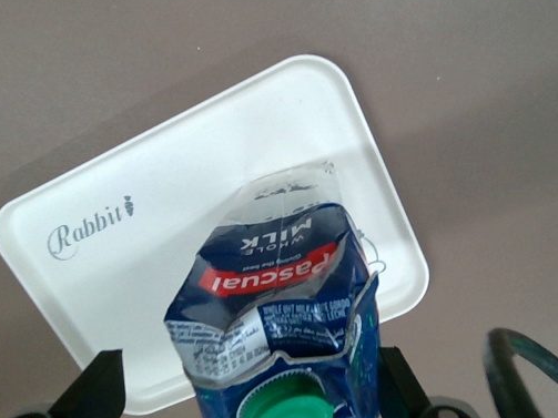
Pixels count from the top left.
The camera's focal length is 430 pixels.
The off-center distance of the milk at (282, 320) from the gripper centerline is 1 cm to the right.
